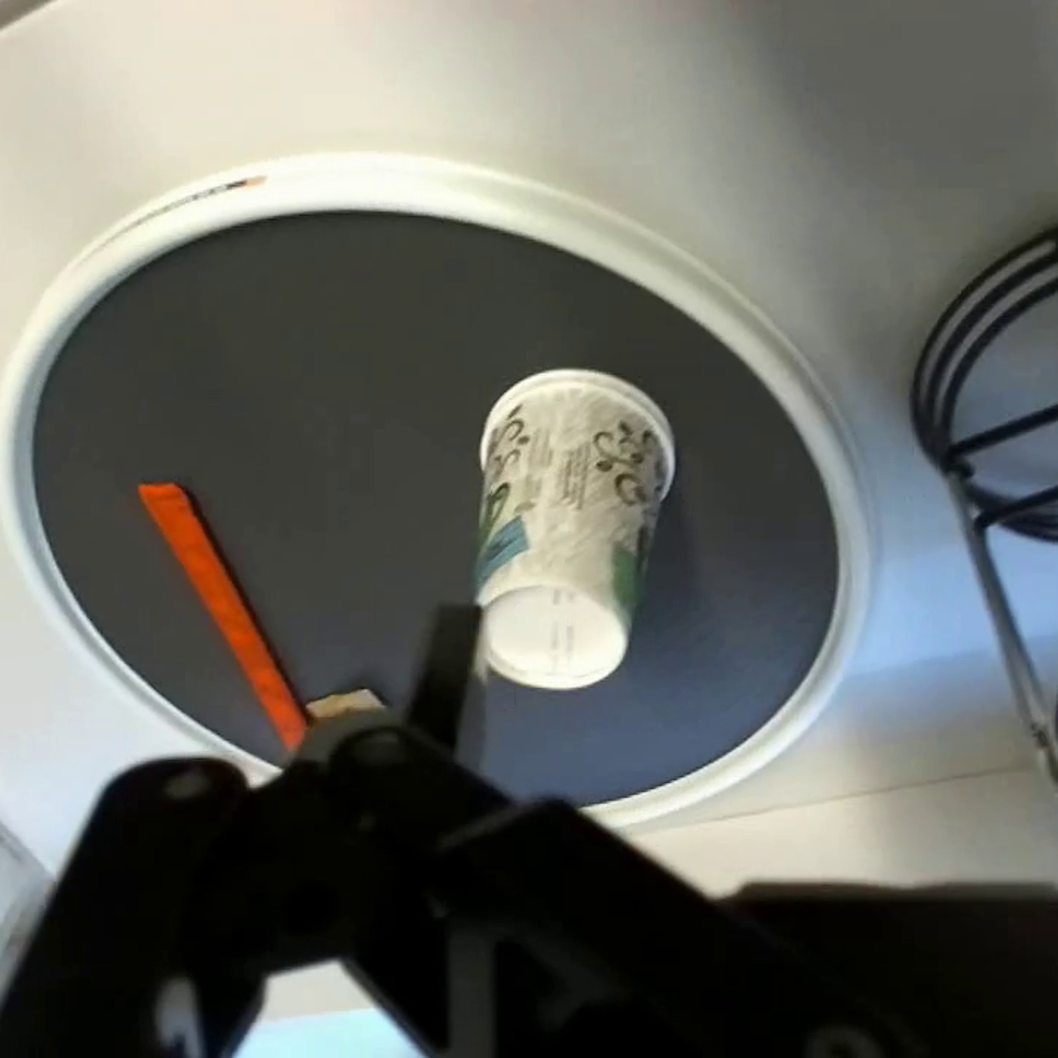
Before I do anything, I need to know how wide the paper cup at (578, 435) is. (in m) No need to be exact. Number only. 0.07
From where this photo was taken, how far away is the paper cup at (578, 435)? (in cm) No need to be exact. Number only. 46
